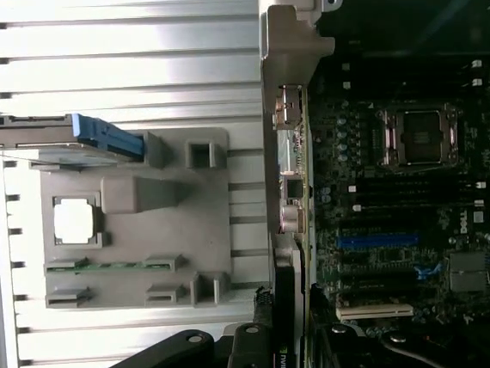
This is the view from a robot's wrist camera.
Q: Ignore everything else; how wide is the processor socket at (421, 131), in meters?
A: 0.084 meters.
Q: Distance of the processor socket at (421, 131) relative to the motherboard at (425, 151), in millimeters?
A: 23 millimeters.
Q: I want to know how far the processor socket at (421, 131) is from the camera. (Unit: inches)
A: 15.2 inches.
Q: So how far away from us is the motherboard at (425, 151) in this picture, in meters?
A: 0.387 meters.
